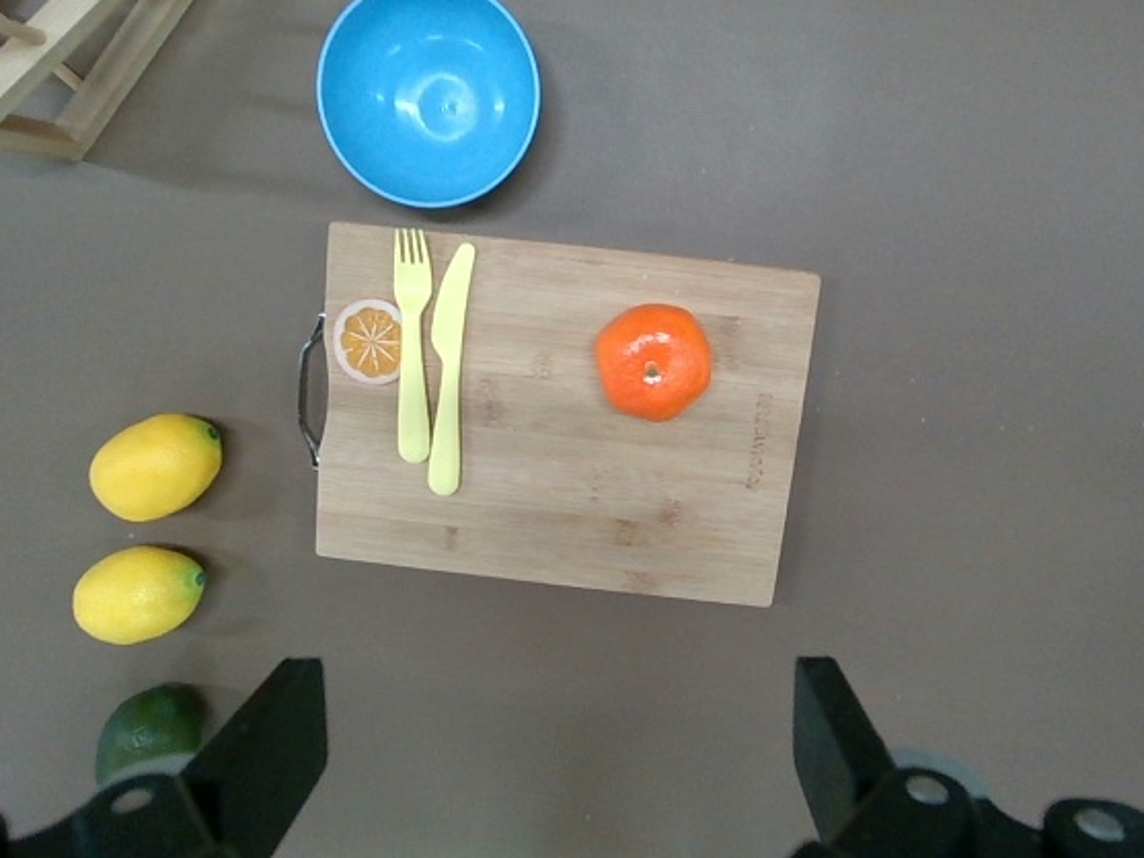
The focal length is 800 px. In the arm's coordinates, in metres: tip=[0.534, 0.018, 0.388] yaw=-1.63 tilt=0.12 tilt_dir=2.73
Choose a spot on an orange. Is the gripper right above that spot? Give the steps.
Orange: pixel (654, 354)
Spot straight below the gripper: (617, 369)
Offset right in the image ≈ 0.022 m
Offset up in the image ≈ 0.009 m
Image right, in the arm's axes = (cos(yaw), sin(yaw)) = (cos(-1.63), sin(-1.63)) = (-0.059, -0.998)
Image up, in the arm's axes = (-sin(yaw), cos(yaw)) = (0.998, -0.059)
Move = offset right × image right + offset up × image up = 0.022 × (-0.059, -0.998) + 0.009 × (0.998, -0.059) = (0.008, -0.022) m
Target = tip + move = (0.534, 0.018) + (0.008, -0.022) = (0.542, -0.004) m
Distance to move = √(0.008² + (-0.022)²) = 0.023 m
Lined up (within 0.02 m)? 0.023 ≥ 0.02, so no
